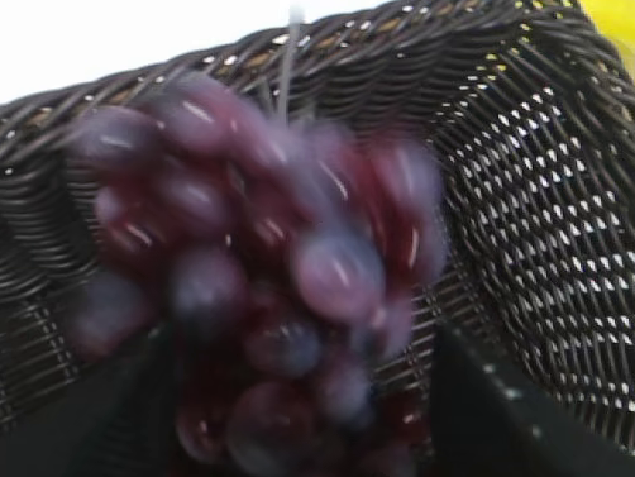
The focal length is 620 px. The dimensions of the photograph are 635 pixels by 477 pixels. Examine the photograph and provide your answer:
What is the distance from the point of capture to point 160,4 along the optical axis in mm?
271

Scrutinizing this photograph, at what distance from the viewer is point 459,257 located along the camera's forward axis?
28.7cm

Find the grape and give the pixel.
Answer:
[266, 285]

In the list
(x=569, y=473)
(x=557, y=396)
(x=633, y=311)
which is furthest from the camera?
(x=557, y=396)

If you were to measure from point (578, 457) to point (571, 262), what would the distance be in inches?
7.19

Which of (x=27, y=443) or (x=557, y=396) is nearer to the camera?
(x=27, y=443)

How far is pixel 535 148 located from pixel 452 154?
39 millimetres

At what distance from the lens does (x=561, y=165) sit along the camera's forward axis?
0.779ft

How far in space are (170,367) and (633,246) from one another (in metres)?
0.180

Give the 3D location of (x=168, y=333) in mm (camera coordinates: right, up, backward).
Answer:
(-27, -17, -114)

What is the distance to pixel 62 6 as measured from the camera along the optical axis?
0.840 ft

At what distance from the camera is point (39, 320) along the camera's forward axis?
22.9cm

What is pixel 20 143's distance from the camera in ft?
0.543

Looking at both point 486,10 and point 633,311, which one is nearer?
point 486,10

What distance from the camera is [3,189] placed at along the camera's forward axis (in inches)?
6.61

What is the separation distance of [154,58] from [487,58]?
139mm

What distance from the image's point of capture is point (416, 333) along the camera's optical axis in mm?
274

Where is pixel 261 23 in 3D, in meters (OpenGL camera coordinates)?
(-0.026, 0.101, -0.286)
